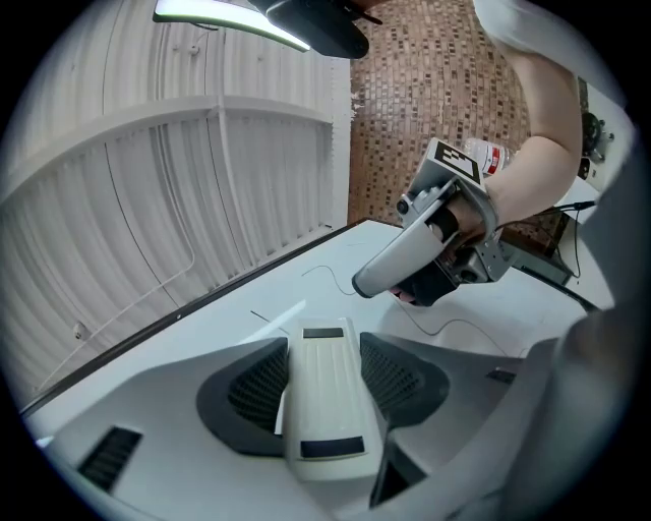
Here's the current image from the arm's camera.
1. Does the camera see the spot at [216, 319] from a shorter distance than the spot at [342, 140]? Write 1 for yes and 0 for no.
1
2. Estimate the distance between the camera and the spot at [337, 157].
1.94 metres.
3. How far away from the viewer does the spot at [351, 200] sit?
2.19 metres.
